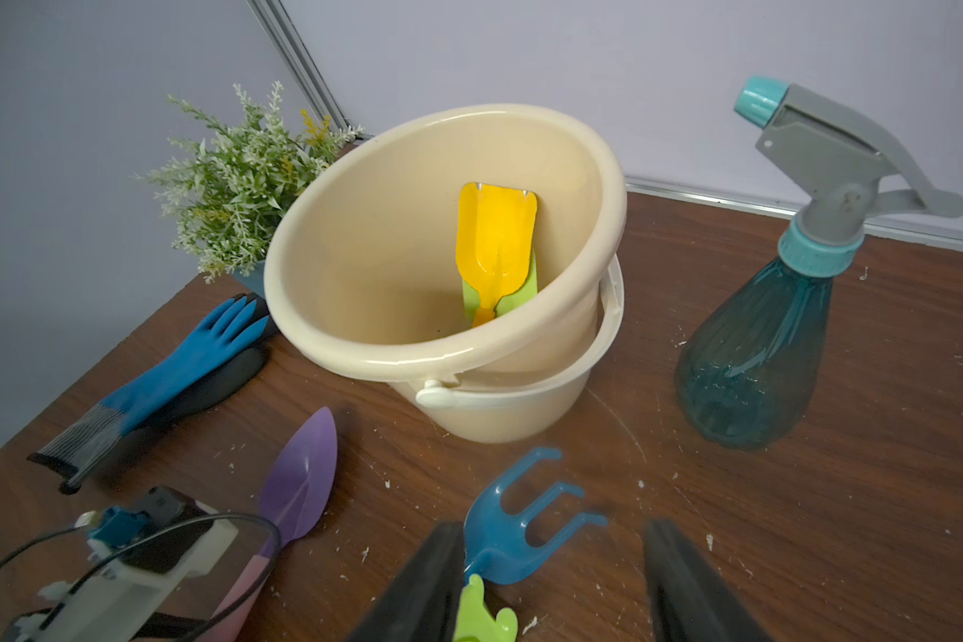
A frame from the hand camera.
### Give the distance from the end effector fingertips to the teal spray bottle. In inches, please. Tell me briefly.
Looks like 7.4 in.

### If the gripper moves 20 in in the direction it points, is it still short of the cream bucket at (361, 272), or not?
no

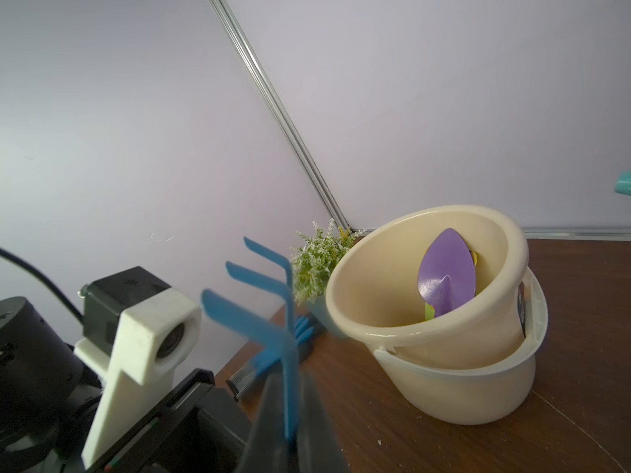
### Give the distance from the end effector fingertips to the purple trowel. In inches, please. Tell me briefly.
Looks like 12.8 in.

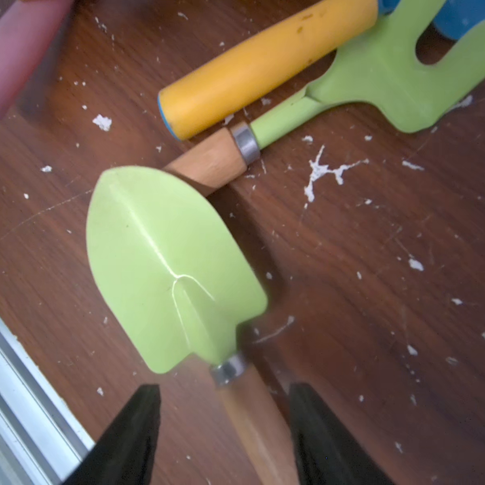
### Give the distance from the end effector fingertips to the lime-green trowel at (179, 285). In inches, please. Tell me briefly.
Looks like 2.0 in.

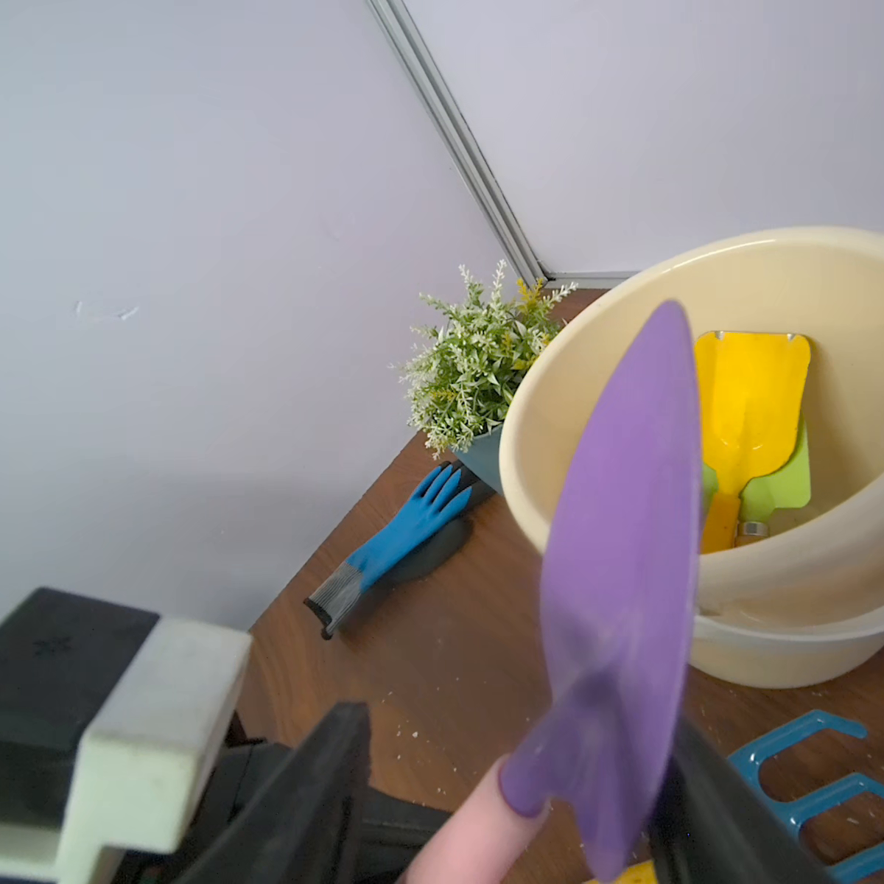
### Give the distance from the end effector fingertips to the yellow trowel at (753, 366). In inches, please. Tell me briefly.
Looks like 11.5 in.

